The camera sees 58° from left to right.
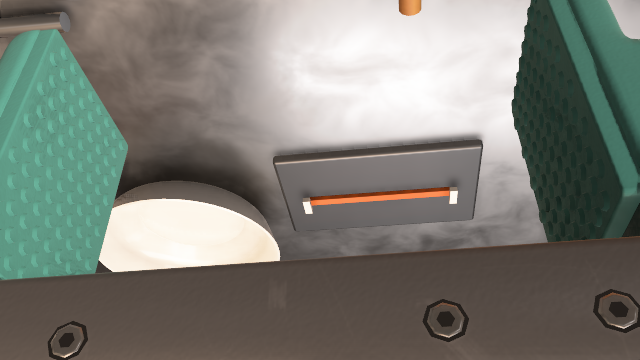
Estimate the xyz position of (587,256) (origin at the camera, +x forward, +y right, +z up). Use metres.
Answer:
(0.065, 0.030, -0.009)

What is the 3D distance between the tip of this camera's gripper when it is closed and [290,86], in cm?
41.8

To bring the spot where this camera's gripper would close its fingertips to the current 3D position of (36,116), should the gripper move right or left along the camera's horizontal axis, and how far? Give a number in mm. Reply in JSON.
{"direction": "left", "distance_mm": 49}

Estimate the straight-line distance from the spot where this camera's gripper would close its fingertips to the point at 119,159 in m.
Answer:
0.05

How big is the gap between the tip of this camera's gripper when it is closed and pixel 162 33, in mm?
400

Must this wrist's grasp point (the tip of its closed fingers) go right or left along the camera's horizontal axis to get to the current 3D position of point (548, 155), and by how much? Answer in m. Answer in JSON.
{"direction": "right", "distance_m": 0.047}

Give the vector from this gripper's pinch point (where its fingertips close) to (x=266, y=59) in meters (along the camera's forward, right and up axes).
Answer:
(0.387, -0.043, 0.083)

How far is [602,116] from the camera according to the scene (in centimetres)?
8.6

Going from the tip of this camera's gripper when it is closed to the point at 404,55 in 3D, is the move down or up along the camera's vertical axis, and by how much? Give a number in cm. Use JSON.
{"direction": "up", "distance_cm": 8.6}

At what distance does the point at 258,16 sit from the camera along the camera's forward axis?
479 millimetres

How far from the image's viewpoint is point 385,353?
0.201 ft

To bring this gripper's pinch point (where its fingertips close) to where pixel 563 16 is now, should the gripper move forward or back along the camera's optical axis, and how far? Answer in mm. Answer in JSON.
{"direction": "back", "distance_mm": 29}

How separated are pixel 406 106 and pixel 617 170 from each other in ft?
1.60

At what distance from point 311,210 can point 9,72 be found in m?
0.56

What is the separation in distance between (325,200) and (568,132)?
1.849 ft

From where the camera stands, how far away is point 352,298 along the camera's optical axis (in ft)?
0.22

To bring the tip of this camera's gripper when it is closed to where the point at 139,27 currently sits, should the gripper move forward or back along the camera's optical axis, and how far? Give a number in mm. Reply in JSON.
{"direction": "forward", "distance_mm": 360}

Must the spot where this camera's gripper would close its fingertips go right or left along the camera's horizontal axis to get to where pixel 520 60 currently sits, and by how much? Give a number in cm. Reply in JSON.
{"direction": "right", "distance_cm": 4.7}

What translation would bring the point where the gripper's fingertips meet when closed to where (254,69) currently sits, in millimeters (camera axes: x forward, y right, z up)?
(397, -55, 76)

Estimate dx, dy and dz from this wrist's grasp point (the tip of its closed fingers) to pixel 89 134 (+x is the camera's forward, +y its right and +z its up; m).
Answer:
(-0.001, -0.047, -0.014)
